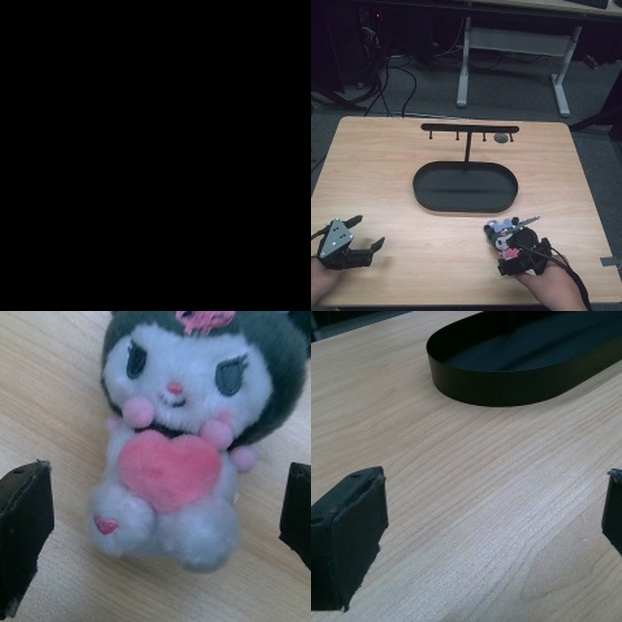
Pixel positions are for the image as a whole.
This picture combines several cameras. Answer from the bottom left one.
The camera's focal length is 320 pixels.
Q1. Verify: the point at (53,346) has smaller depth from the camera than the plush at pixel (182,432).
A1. No

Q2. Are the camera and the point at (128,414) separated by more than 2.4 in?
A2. Yes

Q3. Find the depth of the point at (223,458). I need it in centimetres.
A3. 10.4

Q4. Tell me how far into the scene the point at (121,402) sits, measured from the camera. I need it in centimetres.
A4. 11.1

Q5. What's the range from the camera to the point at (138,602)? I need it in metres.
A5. 0.144

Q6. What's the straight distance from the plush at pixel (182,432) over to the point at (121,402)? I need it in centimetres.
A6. 2.5

